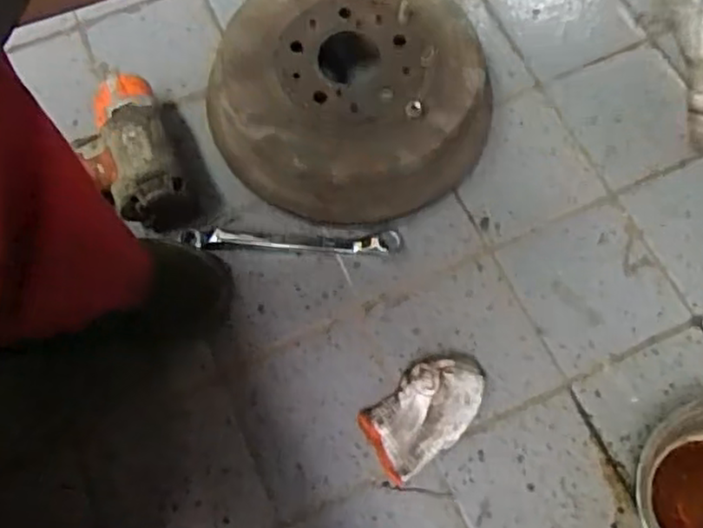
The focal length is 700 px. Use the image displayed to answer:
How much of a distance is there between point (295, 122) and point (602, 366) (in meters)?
0.393

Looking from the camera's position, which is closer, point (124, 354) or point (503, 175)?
point (124, 354)

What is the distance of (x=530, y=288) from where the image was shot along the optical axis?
0.739m

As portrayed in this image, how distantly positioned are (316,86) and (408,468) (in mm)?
393

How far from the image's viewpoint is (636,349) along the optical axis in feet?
2.307

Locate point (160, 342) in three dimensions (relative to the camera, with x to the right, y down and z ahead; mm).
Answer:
(-193, 79, 699)

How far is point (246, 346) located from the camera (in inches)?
27.57

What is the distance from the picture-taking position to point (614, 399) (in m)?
0.686

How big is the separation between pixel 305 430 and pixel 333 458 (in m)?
0.038

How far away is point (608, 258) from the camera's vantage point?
2.430 feet

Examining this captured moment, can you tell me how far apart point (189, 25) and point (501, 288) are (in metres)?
0.525

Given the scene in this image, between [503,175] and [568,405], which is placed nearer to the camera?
[568,405]

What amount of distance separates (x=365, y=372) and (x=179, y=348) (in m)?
0.189

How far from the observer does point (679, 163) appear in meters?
0.793

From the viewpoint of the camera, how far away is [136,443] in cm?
67.1

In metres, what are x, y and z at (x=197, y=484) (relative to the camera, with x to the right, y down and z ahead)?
(-0.146, 0.208, 0.655)

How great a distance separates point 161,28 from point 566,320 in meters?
0.612

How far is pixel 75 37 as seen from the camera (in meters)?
0.843

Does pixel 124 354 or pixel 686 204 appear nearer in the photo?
pixel 124 354

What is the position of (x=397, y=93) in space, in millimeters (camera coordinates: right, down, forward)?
(48, -177, 727)

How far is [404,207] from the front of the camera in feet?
2.430
